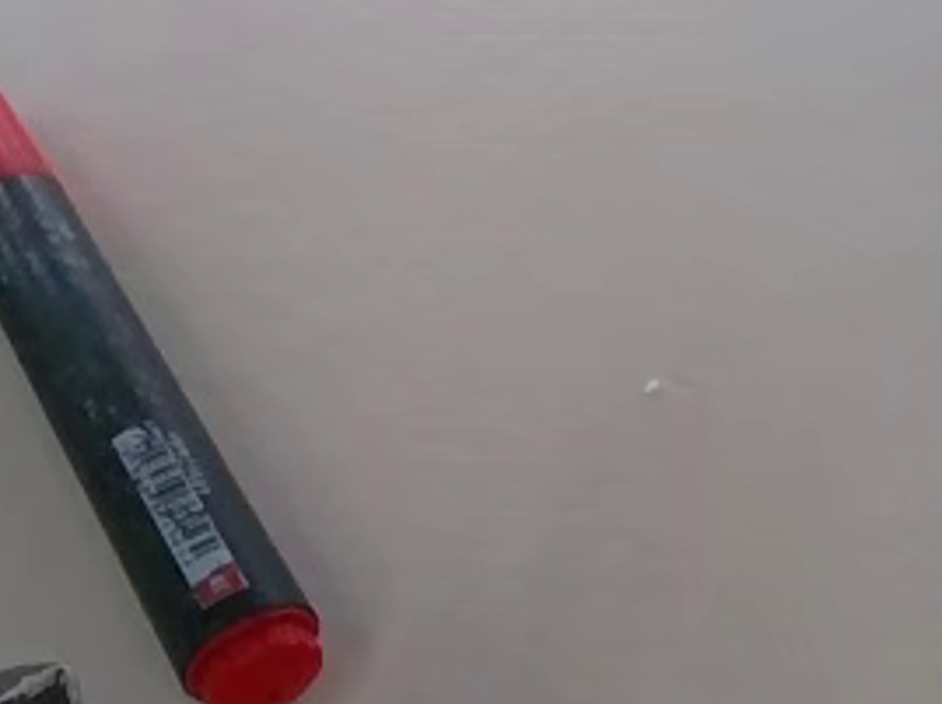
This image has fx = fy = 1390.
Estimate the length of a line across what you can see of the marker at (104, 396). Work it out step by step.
Actual size ≈ 1.7 cm
Edges: (51, 424), (166, 364)
Size in pixels = sqrt((166 - 51)^2 + (424 - 364)^2) = 130 px
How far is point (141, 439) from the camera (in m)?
0.18
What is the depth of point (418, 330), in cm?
19.3
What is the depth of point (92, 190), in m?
0.21
